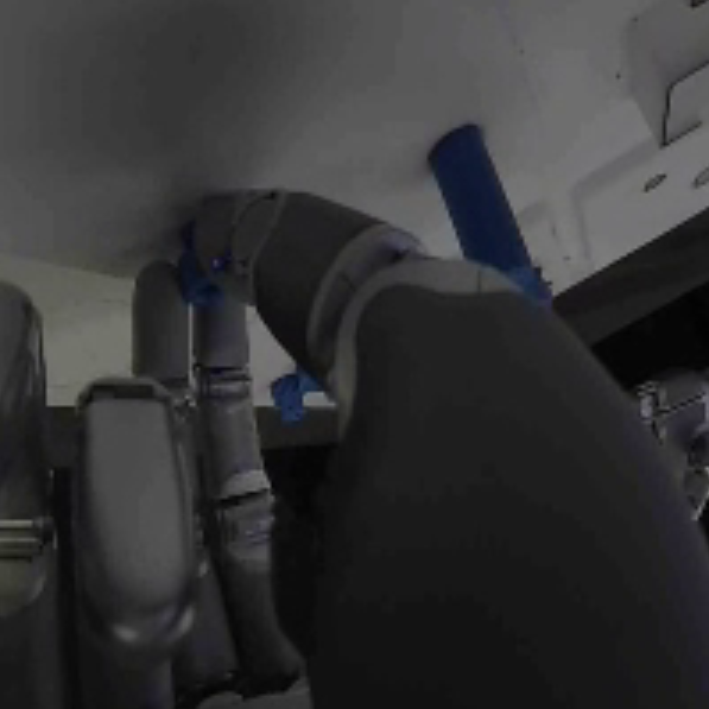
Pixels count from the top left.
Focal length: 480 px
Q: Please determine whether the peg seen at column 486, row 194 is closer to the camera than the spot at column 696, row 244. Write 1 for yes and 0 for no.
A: 1
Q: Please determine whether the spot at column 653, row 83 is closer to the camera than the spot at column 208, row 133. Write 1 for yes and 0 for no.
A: 0
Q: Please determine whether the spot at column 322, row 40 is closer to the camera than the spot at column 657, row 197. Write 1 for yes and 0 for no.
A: 1
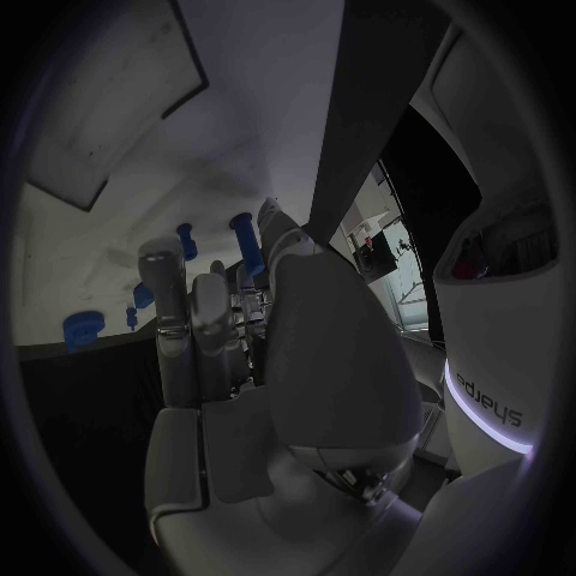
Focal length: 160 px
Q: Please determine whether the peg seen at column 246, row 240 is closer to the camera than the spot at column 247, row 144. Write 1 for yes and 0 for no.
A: 0
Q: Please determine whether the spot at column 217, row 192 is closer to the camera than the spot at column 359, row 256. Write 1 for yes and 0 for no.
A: 1
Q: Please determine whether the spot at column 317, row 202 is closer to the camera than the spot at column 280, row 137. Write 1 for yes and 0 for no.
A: 0
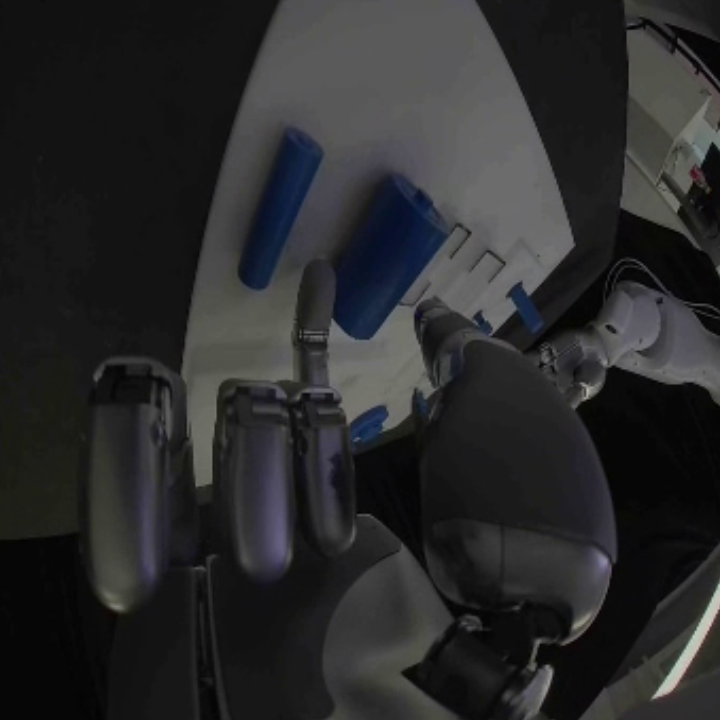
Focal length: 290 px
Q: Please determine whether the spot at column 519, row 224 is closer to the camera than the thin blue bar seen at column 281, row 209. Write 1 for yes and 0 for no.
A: 0
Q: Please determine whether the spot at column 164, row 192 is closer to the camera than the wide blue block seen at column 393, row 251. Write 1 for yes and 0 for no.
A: 1
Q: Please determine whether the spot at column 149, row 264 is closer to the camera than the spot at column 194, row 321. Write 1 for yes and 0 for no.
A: 1
